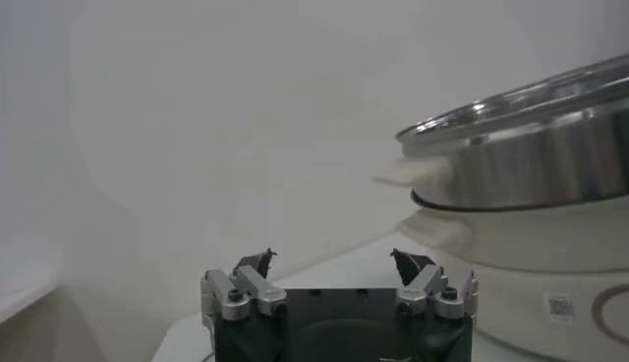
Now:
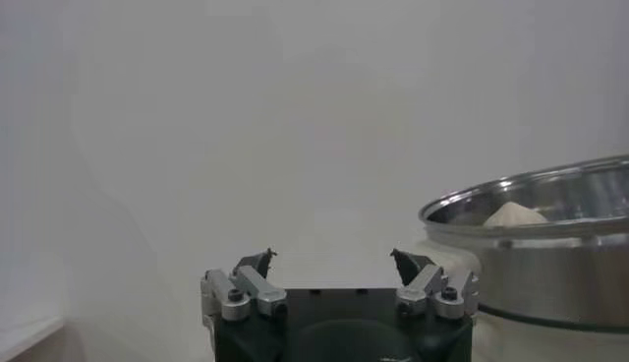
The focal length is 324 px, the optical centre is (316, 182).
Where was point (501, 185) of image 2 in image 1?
[475, 108]
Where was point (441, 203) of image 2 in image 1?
[417, 128]
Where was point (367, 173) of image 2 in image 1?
[344, 115]
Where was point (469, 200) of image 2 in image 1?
[444, 124]
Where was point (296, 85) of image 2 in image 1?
[265, 26]
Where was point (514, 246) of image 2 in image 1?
[483, 142]
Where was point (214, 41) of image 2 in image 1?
out of view
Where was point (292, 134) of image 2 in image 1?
[266, 79]
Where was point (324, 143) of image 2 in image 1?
[300, 86]
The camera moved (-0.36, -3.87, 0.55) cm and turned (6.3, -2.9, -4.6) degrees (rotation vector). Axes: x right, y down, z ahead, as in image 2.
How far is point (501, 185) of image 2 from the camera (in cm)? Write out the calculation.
Match in image 1: (475, 108)
Lens distortion: small
Corrected for the turn = (475, 108) rotated by (-6.3, 2.9, 4.6) degrees = (497, 157)
Shift in y = 157 − 185 = -28 px
Pixels from centre = 157 − 182 = -25 px
Depth = (focal length × move down − pixels from centre × move ahead) ÷ shift = (324 × (-3.87) − (-25) × 0.55) ÷ (-28) = (-1253.88 − (-13.75)) ÷ (-28) = -1240.13 ÷ (-28) = 44.3 cm
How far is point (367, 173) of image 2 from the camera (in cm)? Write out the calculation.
Match in image 1: (344, 115)
Lens distortion: small
Corrected for the turn = (344, 115) rotated by (-6.3, 2.9, 4.6) degrees = (364, 154)
Shift in y = 154 − 173 = -19 px
Pixels from centre = 154 − 182 = -28 px
Depth = (focal length × move down − pixels from centre × move ahead) ÷ shift = (324 × (-3.87) − (-28) × 0.55) ÷ (-19) = (-1253.88 − (-15.4)) ÷ (-19) = -1238.48 ÷ (-19) = 65.2 cm
